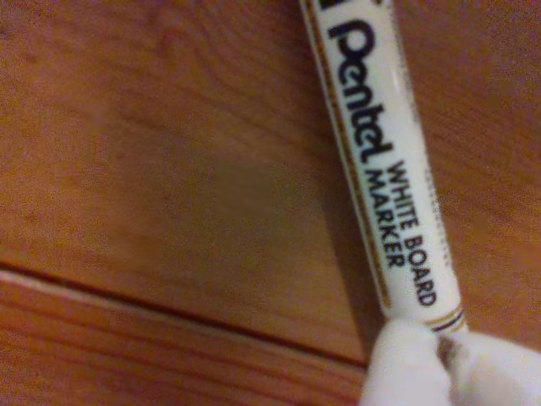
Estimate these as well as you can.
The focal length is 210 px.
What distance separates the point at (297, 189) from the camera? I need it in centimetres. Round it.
8
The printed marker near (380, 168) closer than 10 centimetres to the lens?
Yep
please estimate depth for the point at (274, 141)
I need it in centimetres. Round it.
7
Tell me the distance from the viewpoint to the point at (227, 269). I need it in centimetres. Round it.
8
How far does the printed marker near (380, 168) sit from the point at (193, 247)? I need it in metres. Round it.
0.07
